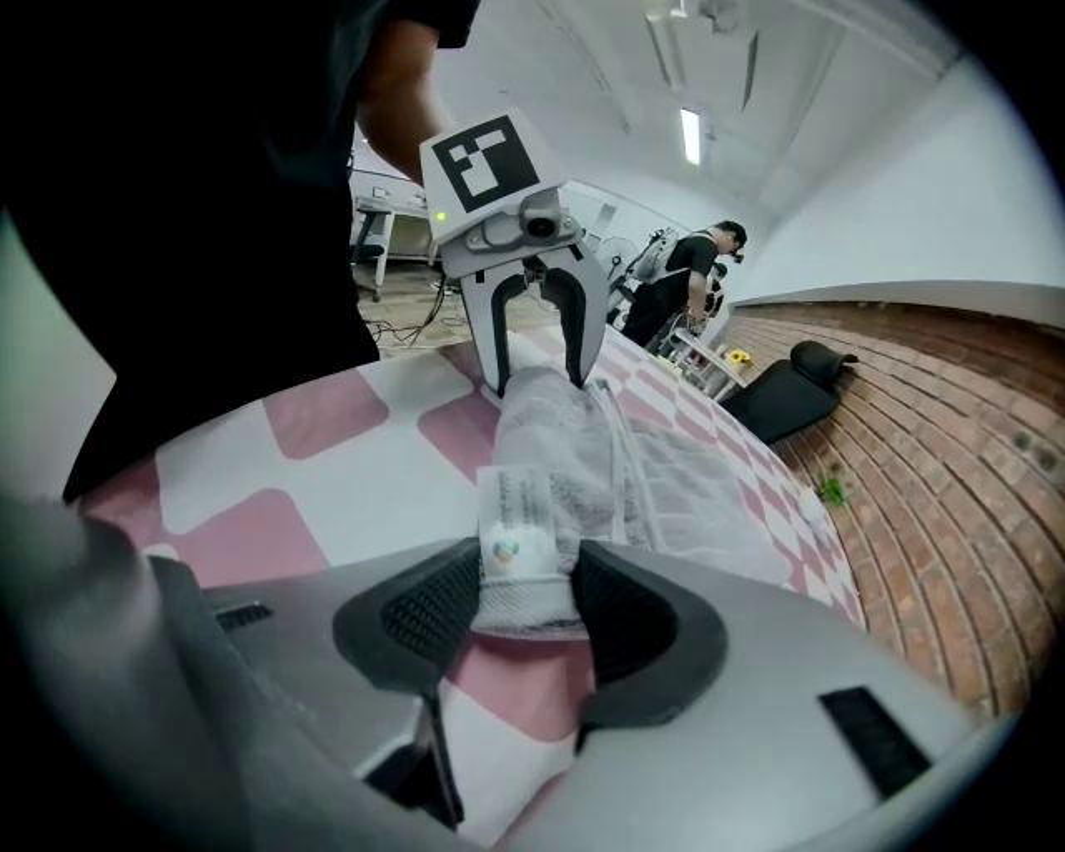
Any idea how wide the white label located at <520, 548> is (cm)? Reply in plain English.
=> The white label located at <520, 548> is roughly 3.3 centimetres across.
What's the camera's distance to the white label located at <520, 548> (cm)? Reply in plain English.
=> The distance from the camera to the white label located at <520, 548> is 10.4 centimetres.
